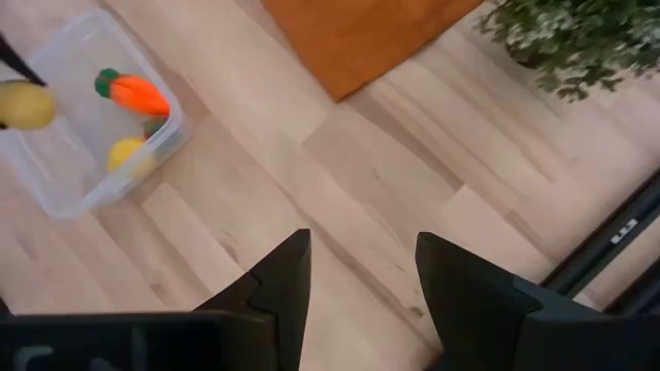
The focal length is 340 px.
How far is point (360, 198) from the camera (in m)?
0.354
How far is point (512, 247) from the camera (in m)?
0.329
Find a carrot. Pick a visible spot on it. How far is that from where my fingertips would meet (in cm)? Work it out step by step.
Where the fingertips would meet: at (360, 245), depth ≈ 10.9 cm
Carrot: at (134, 93), depth ≈ 36.2 cm
Ahead = object depth - fingertip depth = 36.2 - 10.9 = 25.3 cm
Right of the fingertips ≈ -22.1 cm
Down from the fingertips ≈ -12.2 cm
Distance = √(ahead² + right² + down²) = √(25.3² + (-22.1)² + (-12.2)²) = 35.7 cm
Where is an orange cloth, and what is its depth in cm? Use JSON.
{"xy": [354, 36], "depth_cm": 37.0}
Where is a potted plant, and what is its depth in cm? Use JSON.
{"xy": [585, 40], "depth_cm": 21.6}
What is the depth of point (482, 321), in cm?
7.2
